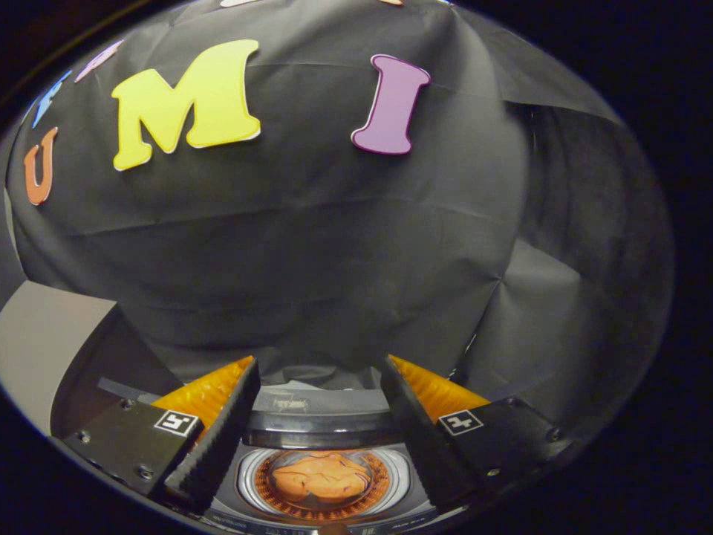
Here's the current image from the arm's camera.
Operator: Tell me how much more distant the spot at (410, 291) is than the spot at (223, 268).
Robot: 90 mm, approximately.
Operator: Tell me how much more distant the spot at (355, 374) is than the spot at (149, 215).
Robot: 291 mm, approximately.
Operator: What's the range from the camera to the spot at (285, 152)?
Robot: That's 373 mm.
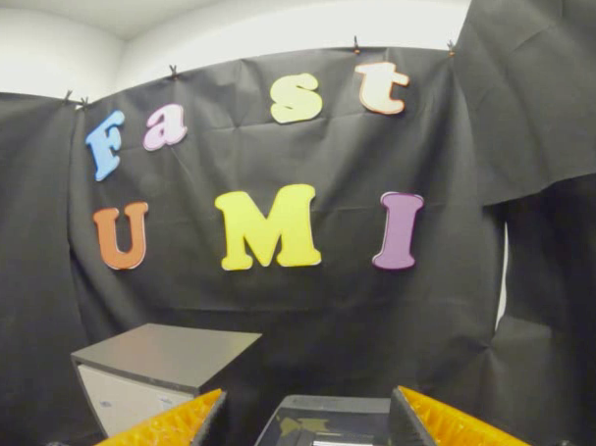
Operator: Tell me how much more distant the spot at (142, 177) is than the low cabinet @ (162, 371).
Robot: 696 mm, approximately.
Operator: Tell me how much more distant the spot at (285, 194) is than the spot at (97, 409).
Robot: 555 mm, approximately.
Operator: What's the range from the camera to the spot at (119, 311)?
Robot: That's 1161 mm.
